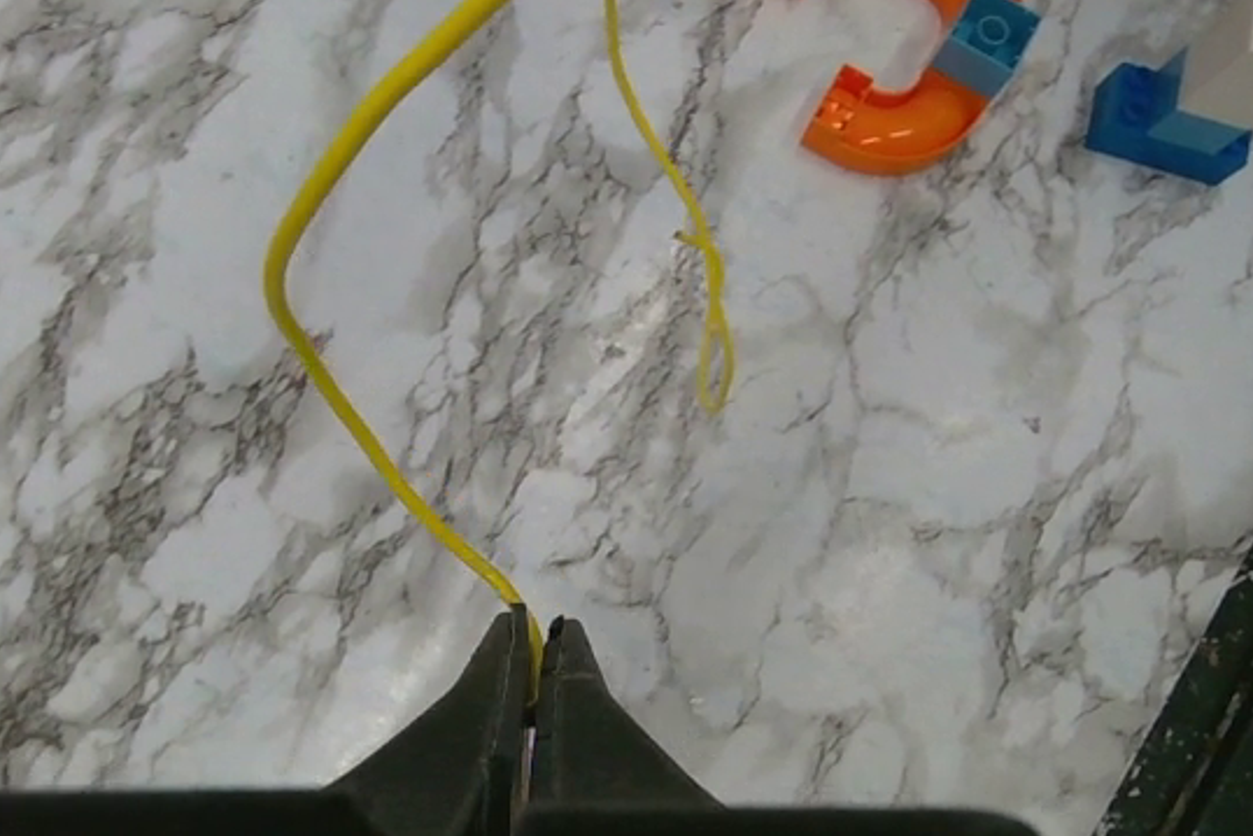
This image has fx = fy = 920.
To grasp the blue brick at (986, 43), the gripper must open about 3.0 cm.
